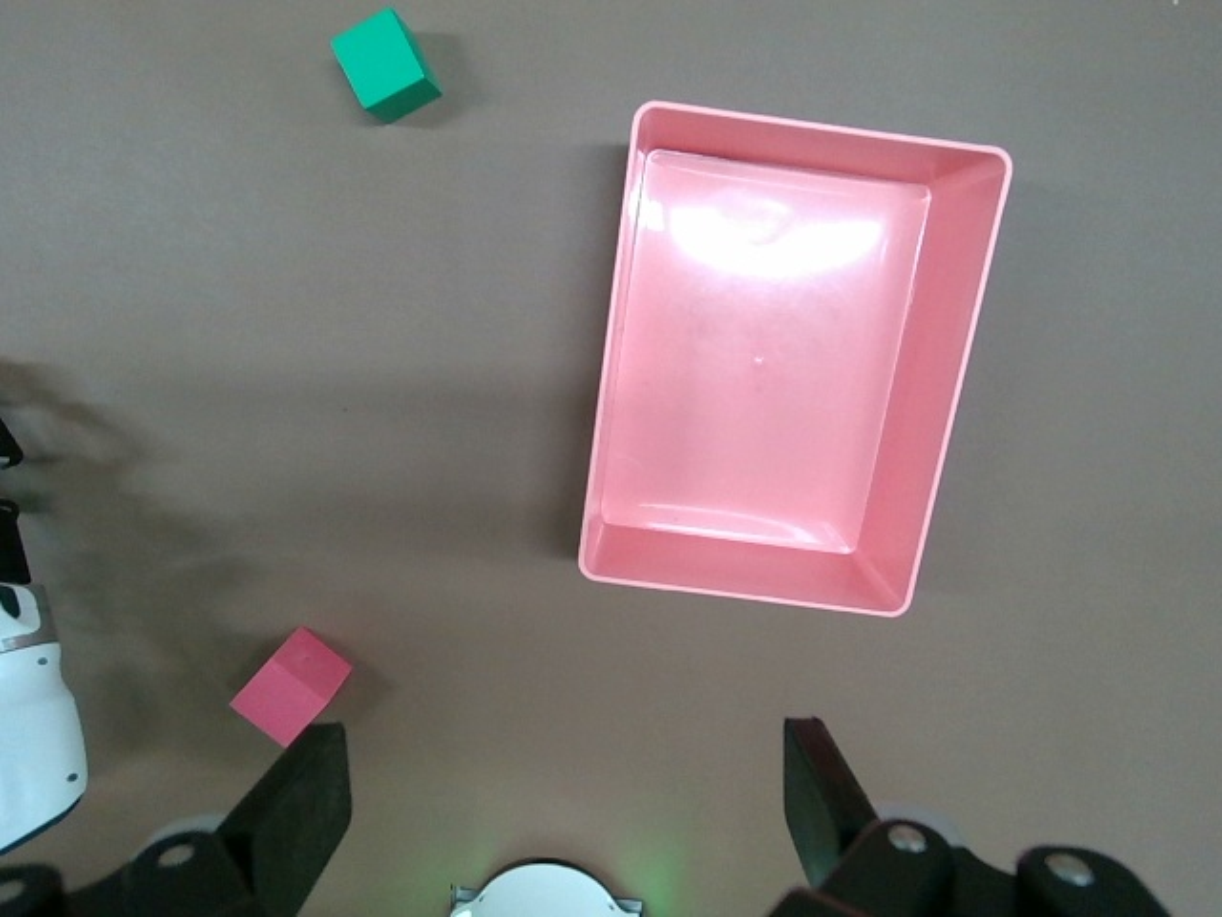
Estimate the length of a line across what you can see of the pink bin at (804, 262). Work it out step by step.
True size ~ 25.6 cm
Opposite edges: (608, 338), (958, 386)
Apparent size = sqrt((958 - 608)**2 + (386 - 338)**2) = 353 px
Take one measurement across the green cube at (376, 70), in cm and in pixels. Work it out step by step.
True size ~ 5.1 cm
Opposite edges: (351, 83), (418, 50)
Apparent size = sqrt((418 - 351)**2 + (83 - 50)**2) = 75 px
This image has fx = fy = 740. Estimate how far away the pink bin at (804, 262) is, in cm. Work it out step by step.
Distance from the camera = focal length * true size / apparent size = 740 * 25.6 / 353 = 53.7 cm
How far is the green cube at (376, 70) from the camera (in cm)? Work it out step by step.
Distance from the camera = focal length * true size / apparent size = 740 * 5.1 / 75 = 50.3 cm
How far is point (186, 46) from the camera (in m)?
0.549
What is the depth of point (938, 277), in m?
0.537
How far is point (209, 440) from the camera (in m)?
0.620
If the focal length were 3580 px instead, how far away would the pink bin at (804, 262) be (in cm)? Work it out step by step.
Distance from the camera = focal length * true size / apparent size = 3580 * 25.6 / 353 = 259.6 cm
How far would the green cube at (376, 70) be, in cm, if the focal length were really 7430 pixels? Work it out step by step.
Distance from the camera = focal length * true size / apparent size = 7430 * 5.1 / 75 = 505.2 cm
